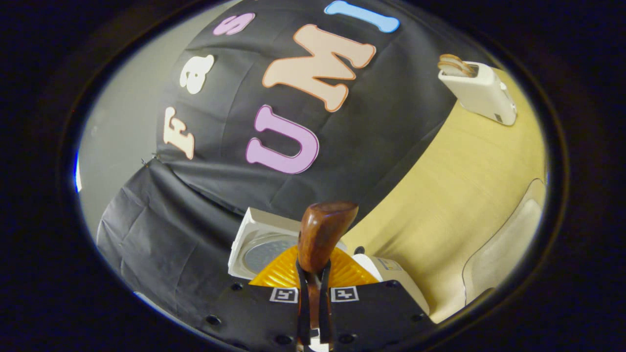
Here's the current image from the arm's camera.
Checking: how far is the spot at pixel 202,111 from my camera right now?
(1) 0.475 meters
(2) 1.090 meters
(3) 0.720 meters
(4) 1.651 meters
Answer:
1
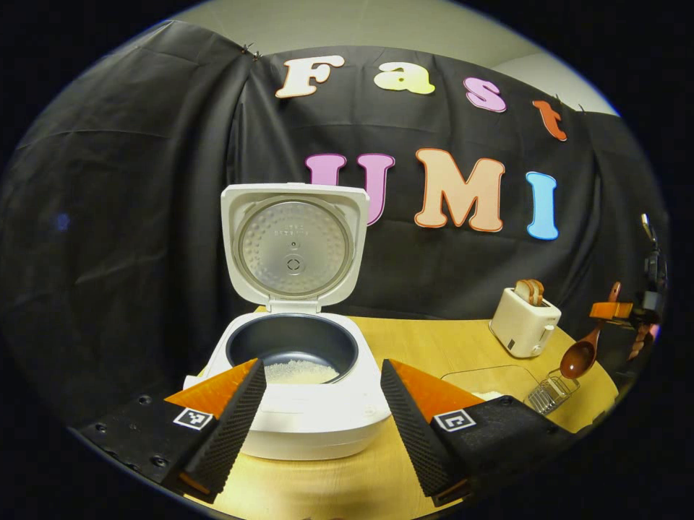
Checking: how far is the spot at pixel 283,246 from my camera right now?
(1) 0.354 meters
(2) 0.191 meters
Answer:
1
